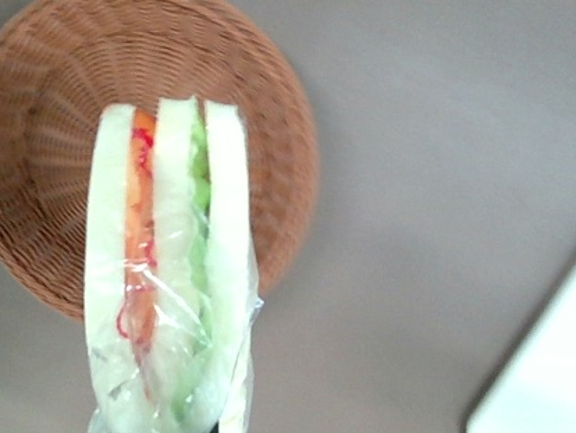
(1) Where in the image do you see a sandwich, and how far from the camera (in centimeters)?
Solution: x=167, y=265, 12.9 cm
(2) Does the spot at pixel x=201, y=412 or the basket at x=49, y=85 sit farther from the camera?
Solution: basket at x=49, y=85
(3) How far back from the lens is the spot at pixel x=523, y=188? (Unit: centimeters)
Solution: 50.5
